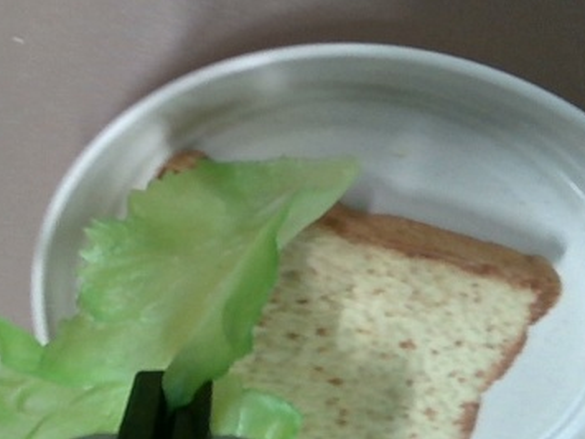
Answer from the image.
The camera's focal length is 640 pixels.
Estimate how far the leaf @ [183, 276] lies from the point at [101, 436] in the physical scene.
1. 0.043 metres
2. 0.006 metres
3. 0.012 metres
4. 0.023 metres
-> 1
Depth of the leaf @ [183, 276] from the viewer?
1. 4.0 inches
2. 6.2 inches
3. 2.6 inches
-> 2
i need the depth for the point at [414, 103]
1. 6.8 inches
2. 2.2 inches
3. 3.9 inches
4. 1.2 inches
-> 1
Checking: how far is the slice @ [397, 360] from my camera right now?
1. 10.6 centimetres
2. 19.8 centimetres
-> 2
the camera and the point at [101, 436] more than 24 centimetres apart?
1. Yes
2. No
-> 2
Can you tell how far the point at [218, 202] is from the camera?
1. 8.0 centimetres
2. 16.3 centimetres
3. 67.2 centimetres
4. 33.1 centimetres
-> 2
